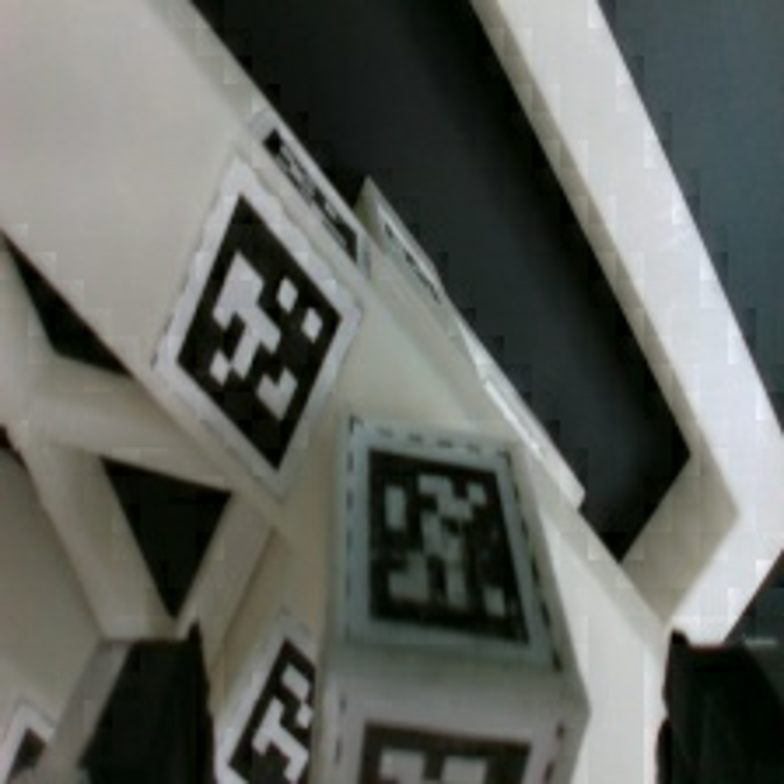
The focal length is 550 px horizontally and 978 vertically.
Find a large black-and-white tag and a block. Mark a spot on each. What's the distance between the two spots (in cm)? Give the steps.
Large black-and-white tag: at (257, 337), depth ~ 9.6 cm
Block: at (446, 656), depth ~ 6.5 cm
Offset in the image plane ~ 3.8 cm
Depth offset = 9.6 - 6.5 = 3.1 cm
Straight-line distance = sqrt(offset in the image plane**2 + depth offset**2) = sqrt(3.8**2 + 3.1**2) = 4.9 cm
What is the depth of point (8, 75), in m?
0.09
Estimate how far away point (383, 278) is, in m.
0.10
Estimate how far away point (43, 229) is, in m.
0.09
